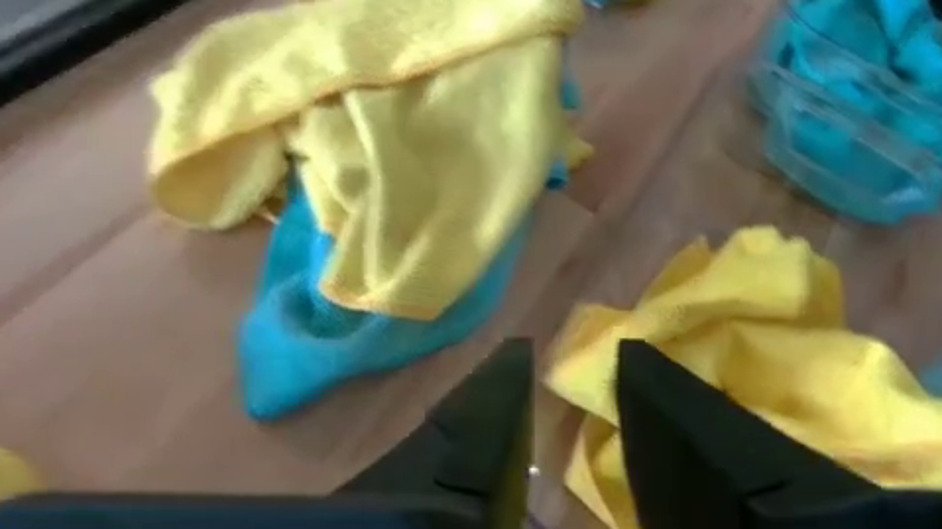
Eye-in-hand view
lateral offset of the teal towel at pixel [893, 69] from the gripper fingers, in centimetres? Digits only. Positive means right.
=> 22.3
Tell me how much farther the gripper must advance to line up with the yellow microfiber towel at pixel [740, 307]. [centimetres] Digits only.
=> 16.8
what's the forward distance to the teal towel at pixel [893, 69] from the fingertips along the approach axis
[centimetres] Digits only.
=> 32.2
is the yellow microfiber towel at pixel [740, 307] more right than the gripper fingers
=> yep
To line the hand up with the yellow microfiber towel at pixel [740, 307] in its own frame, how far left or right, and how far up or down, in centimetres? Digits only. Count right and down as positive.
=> 8.8, 6.3
